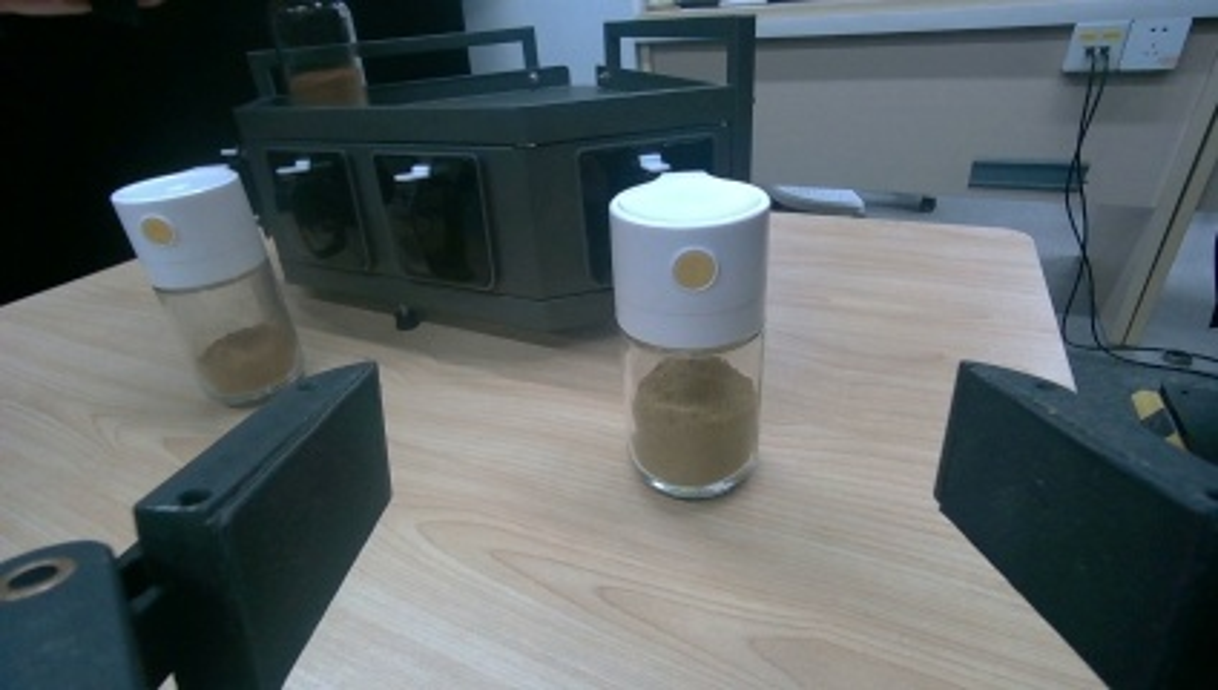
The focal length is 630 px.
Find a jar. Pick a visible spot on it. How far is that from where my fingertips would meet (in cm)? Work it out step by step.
Where the fingertips would meet: at (657, 382), depth ≈ 11.2 cm
Jar: at (687, 219), depth ≈ 22.6 cm
Forward = object depth − fingertip depth = 22.6 − 11.2 = 11.4 cm
Right of the fingertips ≈ 2.0 cm
Down from the fingertips ≈ -5.2 cm
Distance = √(forward² + right² + down²) = √(11.4² + 2.0² + (-5.2)²) = 12.7 cm
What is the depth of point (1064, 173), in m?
1.462
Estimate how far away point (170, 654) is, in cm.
6.1
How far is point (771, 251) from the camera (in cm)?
56.4
